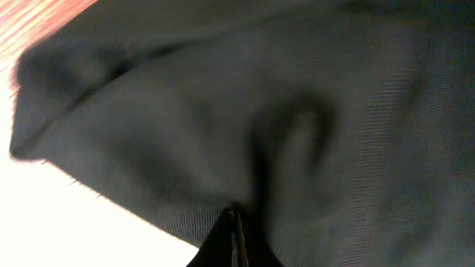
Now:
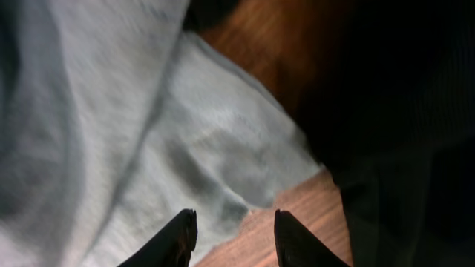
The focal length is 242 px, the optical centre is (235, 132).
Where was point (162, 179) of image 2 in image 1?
out of view
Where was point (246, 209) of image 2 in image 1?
out of view
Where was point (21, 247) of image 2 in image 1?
out of view
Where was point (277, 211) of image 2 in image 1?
on the gripper
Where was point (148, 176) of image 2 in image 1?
out of view
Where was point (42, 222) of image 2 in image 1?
out of view
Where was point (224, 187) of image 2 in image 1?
out of view
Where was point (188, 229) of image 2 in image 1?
on the gripper
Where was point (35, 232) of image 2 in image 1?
out of view
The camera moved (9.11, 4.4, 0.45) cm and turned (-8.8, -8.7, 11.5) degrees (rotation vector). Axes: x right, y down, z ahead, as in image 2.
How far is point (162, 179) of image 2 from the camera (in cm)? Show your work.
Match in image 1: out of view, so can't triangulate
Depth by eye ≈ 11.3 cm
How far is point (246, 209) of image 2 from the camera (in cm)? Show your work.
Match in image 1: out of view, so can't triangulate
Depth by eye ≈ 11.4 cm
